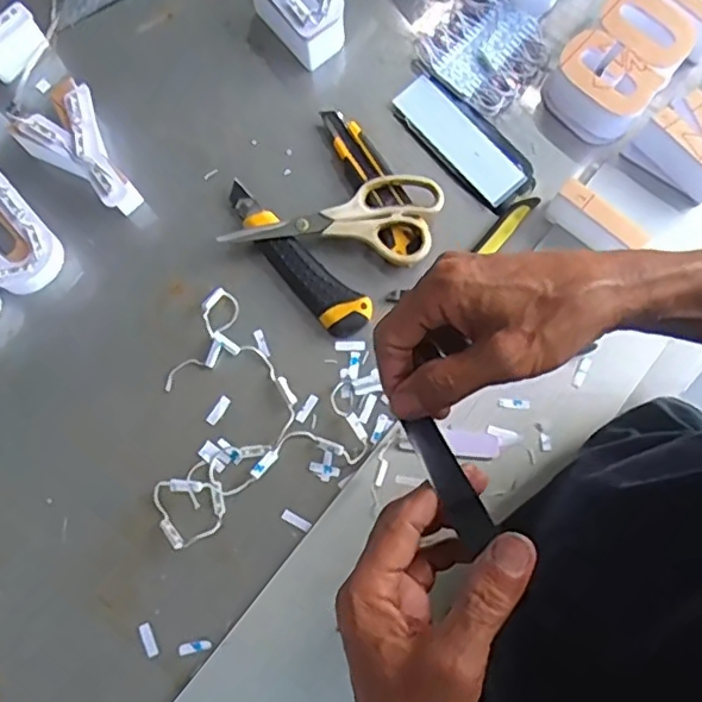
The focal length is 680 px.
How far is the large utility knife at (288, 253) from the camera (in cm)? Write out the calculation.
Opposite edges: (229, 197), (368, 323)
Physical size parallel to the image plane ≈ 16.2 cm
Size in the image = √((368 − 229)² + (323 − 197)²) = 188 px
Depth = focal length × physical size / size in the image = 680 × 16.2 / 188 = 58.6 cm
